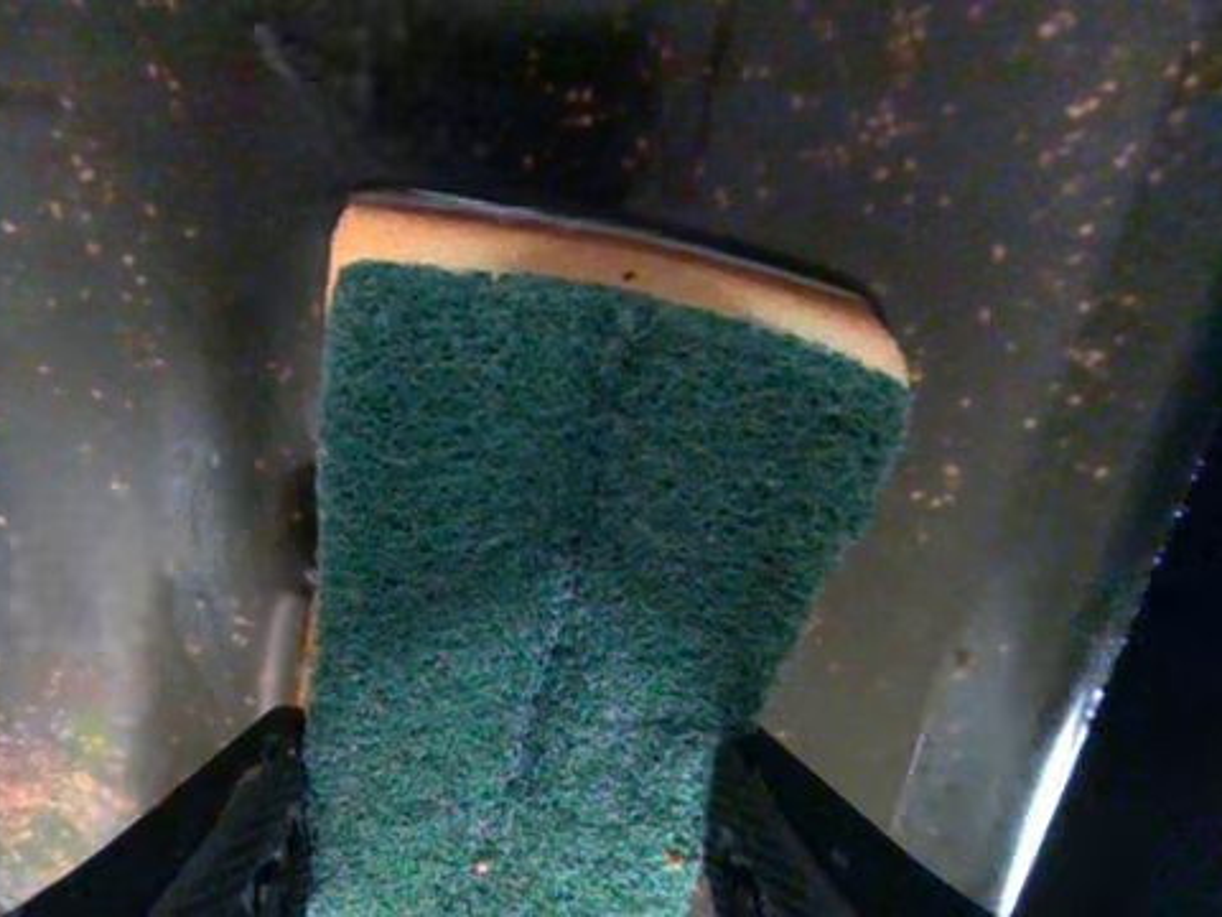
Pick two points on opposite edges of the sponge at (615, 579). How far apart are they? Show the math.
Actual span ≈ 4.7 cm
Edge pixels: (321, 555), (813, 596)
Span in pixels = √((813 - 321)² + (596 - 555)²) = 494 px
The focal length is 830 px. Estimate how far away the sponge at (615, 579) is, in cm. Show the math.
Distance from the camera = focal length · actual span / span in pixels = 830 · 4.7 / 494 = 7.9 cm
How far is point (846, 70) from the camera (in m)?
0.09
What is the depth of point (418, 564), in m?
0.08
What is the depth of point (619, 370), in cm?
7.1
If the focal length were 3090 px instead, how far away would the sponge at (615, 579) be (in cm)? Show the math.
Distance from the camera = focal length · actual span / span in pixels = 3090 · 4.7 / 494 = 29.4 cm
